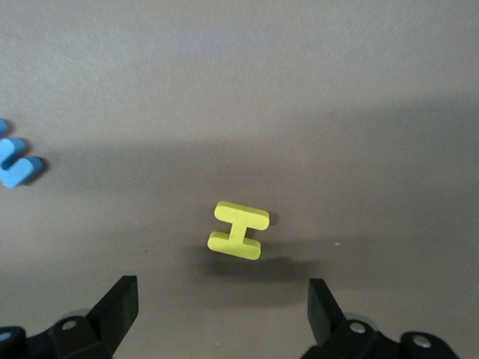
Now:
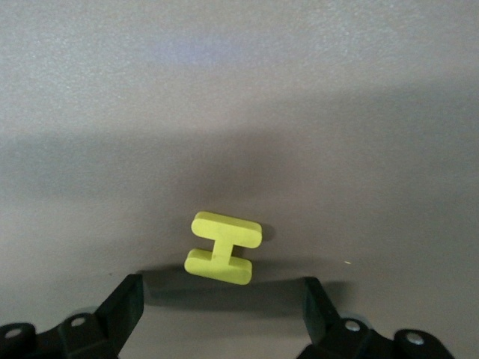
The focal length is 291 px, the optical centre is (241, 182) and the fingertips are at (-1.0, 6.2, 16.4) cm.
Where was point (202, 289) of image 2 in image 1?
[221, 263]
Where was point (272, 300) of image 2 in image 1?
[277, 273]
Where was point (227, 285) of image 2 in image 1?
[240, 259]
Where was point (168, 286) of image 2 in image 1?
[194, 260]
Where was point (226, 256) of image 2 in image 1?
[241, 236]
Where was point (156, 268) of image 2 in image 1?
[184, 246]
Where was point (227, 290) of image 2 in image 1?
[241, 263]
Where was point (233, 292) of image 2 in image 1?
[246, 265]
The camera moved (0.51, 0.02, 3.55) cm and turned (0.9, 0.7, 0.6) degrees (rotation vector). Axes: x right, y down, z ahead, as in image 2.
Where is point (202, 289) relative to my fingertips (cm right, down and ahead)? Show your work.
Same point in image 1: (221, 263)
Lens distortion: small
Corrected for the turn = (221, 263) rotated by (-0.9, -0.7, -0.6) degrees = (218, 268)
Disparity in y = 268 - 289 = -21 px
Pixels from centre = 268 - 182 = 86 px
Depth = (focal length · move down - pixels from centre · move ahead) / disparity = (291 · 0.02 - 86 · 3.55) / (-21) = (5.82 - 305.3) / (-21) = -299.48 / (-21) = 14.3 cm
Right of the camera = (x - centre x) · depth / focal length = (202 - 241) · 14.3 / 291 = -1.9 cm
Down from the camera = (y - centre y) · depth / focal length = (289 - 182) · 14.3 / 291 = 5.3 cm
Offset = (right, down, depth) - fingertips = (-1.9, 5.3, 14.3) - (-1.0, 6.2, 16.4) = (-0.9, -0.9, -2.1) cm
Between the fingers? maybe
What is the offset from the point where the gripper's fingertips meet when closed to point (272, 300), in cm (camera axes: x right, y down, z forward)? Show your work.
Same point in image 1: (277, 273)
Lens distortion: small
Corrected for the turn = (277, 273) rotated by (-0.9, -0.7, -0.6) degrees = (275, 278)
Disparity in y = 278 - 300 = -22 px
Pixels from centre = 278 - 182 = 96 px
Depth = (focal length · move down - pixels from centre · move ahead) / disparity = (291 · 0.02 - 96 · 3.55) / (-22) = (5.82 - 340.8) / (-22) = -334.98 / (-22) = 15.2 cm
Right of the camera = (x - centre x) · depth / focal length = (272 - 241) · 15.2 / 291 = 1.6 cm
Down from the camera = (y - centre y) · depth / focal length = (300 - 182) · 15.2 / 291 = 6.2 cm
Offset = (right, down, depth) - fingertips = (1.6, 6.2, 15.2) - (-1.0, 6.2, 16.4) = (2.6, 0.0, -1.2) cm
Between the fingers? maybe
